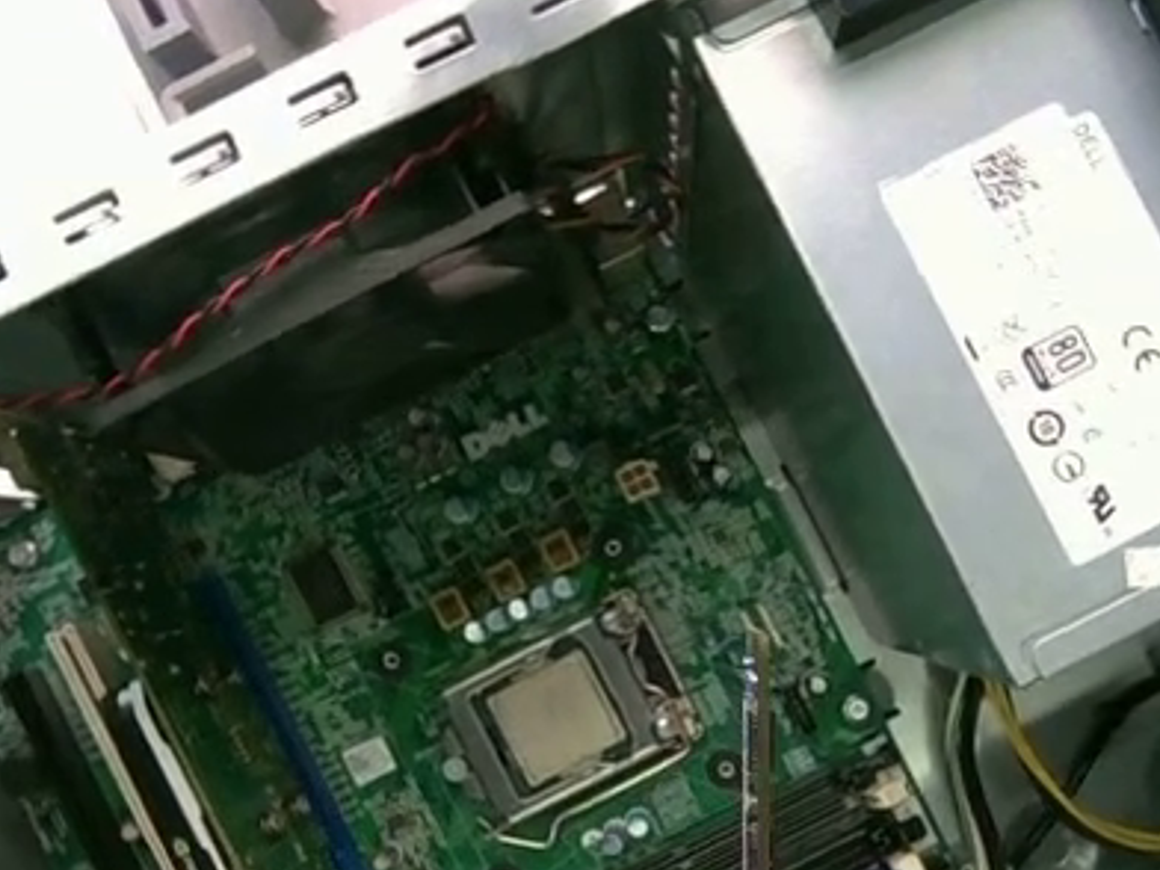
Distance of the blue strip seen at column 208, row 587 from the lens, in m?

~0.345 meters

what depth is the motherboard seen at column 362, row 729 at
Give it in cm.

~35.3 centimeters

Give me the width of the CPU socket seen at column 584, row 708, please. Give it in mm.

~67 millimeters

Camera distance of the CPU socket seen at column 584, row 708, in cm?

~34.9 centimeters

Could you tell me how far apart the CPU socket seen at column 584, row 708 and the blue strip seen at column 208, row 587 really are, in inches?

~4.6 inches

